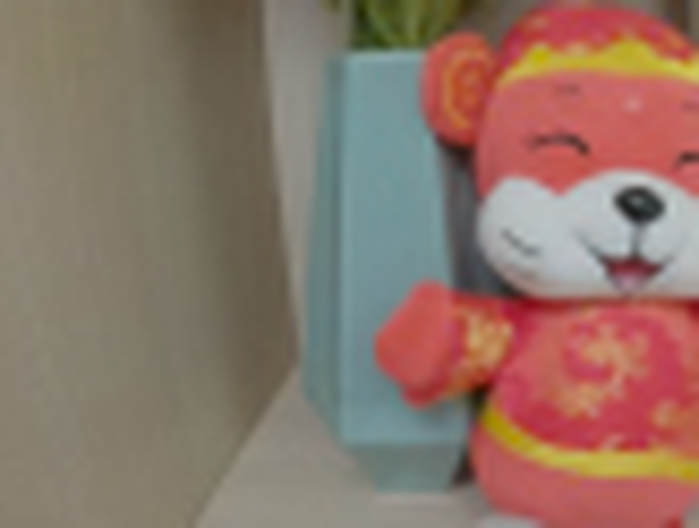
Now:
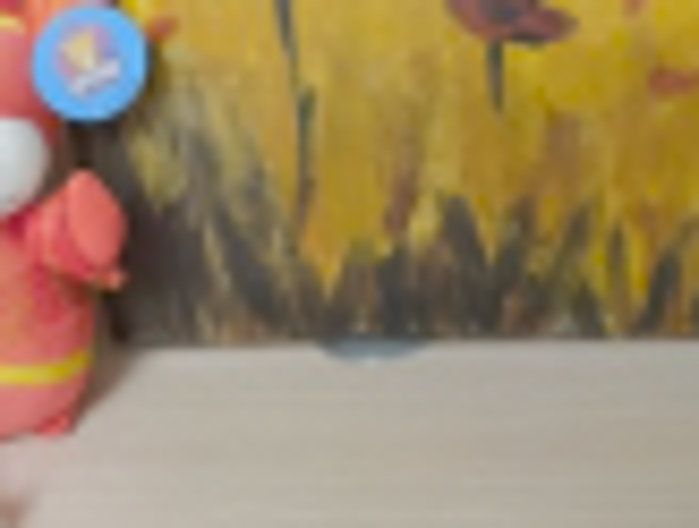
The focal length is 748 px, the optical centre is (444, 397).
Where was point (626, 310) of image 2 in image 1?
out of view
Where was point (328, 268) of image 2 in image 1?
out of view
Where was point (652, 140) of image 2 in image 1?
out of view
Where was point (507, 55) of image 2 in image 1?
out of view
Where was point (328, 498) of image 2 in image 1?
out of view
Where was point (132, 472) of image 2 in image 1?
out of view
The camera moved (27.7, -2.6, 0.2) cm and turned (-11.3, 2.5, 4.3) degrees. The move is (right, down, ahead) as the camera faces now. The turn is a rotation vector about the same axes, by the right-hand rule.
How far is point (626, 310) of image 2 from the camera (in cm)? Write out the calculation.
Match in image 1: out of view, so can't triangulate
Depth ≈ 33.5 cm
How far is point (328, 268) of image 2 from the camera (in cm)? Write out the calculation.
Match in image 1: out of view, so can't triangulate
Depth ≈ 33.5 cm
